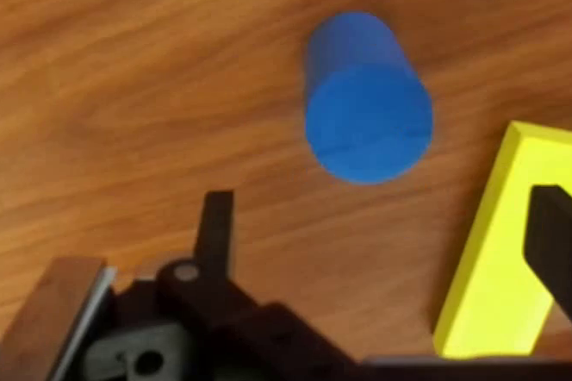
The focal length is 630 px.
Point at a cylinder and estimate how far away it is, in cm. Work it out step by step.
Location: (367, 113)
Endpoints: (304, 98), (429, 97)
Size in the image = sqrt((429 - 304)^2 + (98 - 97)^2) = 125 px
Actual size: about 3.4 cm
Depth = focal length * actual size / size in the image = 630 * 3.4 / 125 = 17.1 cm
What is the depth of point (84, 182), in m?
0.233
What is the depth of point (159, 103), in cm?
22.2
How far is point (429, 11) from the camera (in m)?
0.211
